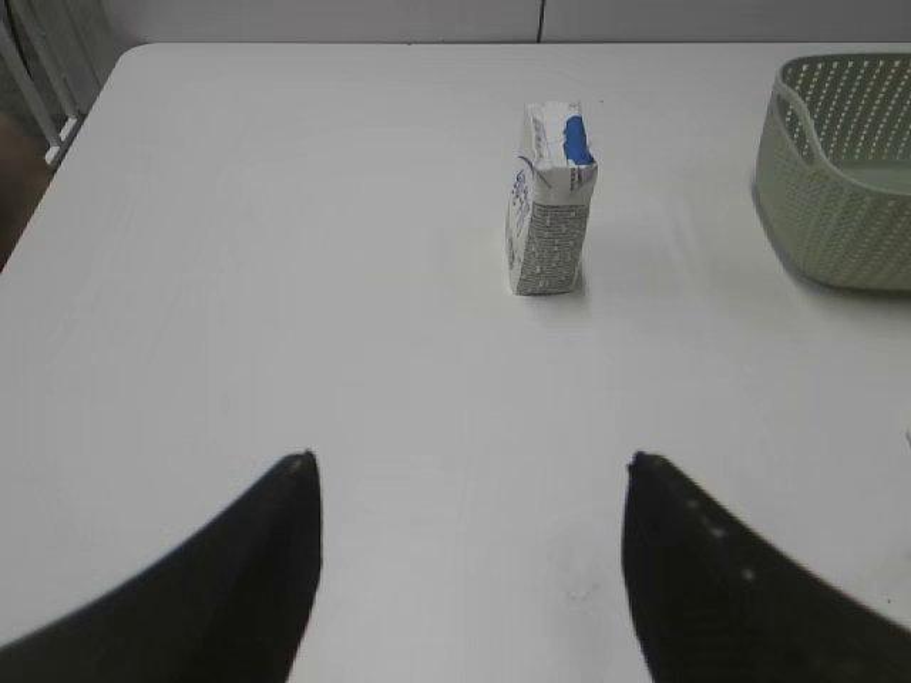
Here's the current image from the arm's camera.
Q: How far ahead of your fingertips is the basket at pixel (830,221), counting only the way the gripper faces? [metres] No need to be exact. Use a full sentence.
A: Along where the gripper points, the separation between its tips and the basket at pixel (830,221) is 0.32 metres.
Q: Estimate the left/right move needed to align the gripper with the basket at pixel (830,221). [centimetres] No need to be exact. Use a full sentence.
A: The left-right offset of the basket at pixel (830,221) with respect to the end effector is 22 centimetres to the right.
